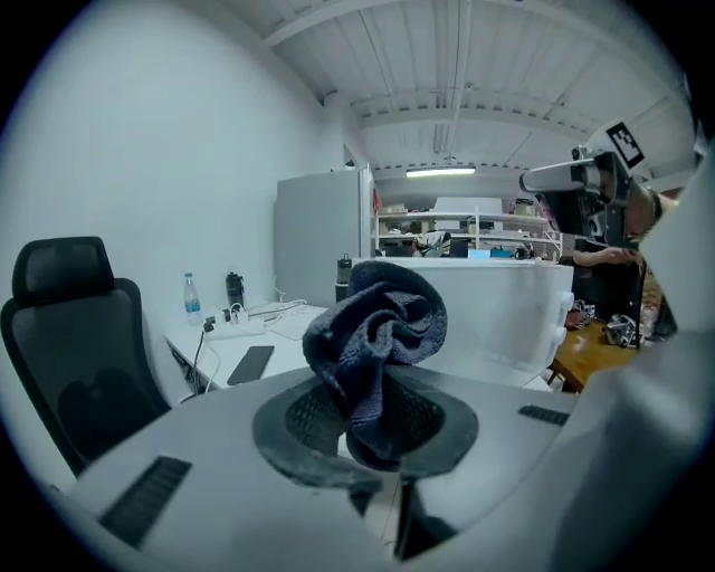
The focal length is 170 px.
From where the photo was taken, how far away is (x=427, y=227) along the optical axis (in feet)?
10.887

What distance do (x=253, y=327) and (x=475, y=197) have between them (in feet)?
14.178

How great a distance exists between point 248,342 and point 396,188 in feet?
12.832

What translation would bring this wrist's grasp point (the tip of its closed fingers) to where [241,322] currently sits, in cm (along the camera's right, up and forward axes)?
(-42.3, -9.9, 41.6)

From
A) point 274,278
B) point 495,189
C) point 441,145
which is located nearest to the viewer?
point 274,278

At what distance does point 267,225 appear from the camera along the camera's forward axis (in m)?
0.963

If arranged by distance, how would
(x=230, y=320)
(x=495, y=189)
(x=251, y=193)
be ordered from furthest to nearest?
(x=495, y=189) → (x=251, y=193) → (x=230, y=320)

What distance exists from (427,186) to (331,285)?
348.9cm

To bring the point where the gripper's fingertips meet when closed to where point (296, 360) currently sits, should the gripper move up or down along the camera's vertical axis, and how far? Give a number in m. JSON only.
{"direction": "down", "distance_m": 0.160}

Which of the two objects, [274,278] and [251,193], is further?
[274,278]

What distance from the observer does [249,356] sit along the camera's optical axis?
391 millimetres

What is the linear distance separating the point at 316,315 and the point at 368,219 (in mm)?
531

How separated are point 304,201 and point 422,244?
1088 mm

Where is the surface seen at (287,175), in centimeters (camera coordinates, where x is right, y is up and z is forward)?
(-51.6, 76.4, 107.4)

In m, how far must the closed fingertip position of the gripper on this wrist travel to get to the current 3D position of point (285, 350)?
0.436

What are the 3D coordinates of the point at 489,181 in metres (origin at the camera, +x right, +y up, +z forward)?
(2.755, 2.062, 2.705)

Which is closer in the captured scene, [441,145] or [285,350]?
[285,350]

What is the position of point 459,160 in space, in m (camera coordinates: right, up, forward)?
(1.944, 2.294, 2.546)

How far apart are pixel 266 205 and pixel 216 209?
1.120 ft

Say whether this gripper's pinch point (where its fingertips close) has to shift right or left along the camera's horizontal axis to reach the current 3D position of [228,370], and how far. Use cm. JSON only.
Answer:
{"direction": "left", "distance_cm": 33.0}

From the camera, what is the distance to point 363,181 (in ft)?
2.630

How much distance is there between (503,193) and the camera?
265.9 centimetres

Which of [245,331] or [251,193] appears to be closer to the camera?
[245,331]

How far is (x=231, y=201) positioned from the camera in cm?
71.1

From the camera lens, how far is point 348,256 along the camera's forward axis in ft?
2.406

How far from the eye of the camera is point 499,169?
2.411 metres

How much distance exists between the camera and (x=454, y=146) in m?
2.186
